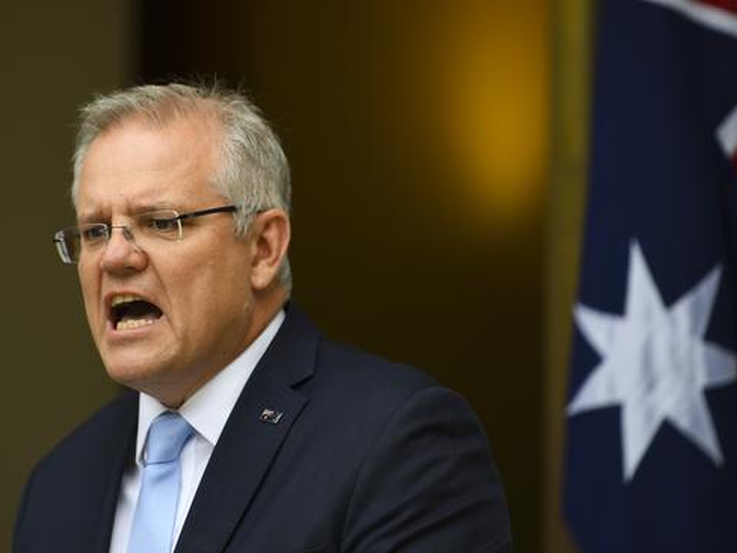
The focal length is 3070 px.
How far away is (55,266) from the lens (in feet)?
31.4

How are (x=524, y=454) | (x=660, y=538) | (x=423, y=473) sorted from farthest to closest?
(x=524, y=454), (x=660, y=538), (x=423, y=473)

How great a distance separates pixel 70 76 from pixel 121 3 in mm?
298

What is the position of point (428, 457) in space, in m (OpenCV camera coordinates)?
(0.09, 0.27, 4.53)

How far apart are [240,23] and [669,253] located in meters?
2.90

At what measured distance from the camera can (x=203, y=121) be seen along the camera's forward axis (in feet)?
16.5

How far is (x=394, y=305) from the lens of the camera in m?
9.32

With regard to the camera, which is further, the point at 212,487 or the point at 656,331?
the point at 656,331

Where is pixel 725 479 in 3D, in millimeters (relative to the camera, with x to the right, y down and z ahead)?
(796, 453, 6860)

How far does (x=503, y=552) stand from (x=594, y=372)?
2435 millimetres

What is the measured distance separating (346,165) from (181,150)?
451 cm

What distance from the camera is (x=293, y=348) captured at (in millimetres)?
5096

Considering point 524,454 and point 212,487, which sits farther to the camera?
point 524,454

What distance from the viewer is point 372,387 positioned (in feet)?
15.8

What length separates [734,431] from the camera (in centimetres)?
686

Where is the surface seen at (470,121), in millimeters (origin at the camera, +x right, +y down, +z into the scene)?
(303, -460, 9138)

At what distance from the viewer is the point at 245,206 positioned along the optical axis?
16.4 ft

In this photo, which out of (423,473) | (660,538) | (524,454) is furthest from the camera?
(524,454)

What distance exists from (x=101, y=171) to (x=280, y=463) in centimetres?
56

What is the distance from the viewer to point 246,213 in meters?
5.01

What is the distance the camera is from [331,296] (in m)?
9.44

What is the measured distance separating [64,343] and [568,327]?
6.24 feet

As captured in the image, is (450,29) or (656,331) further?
(450,29)
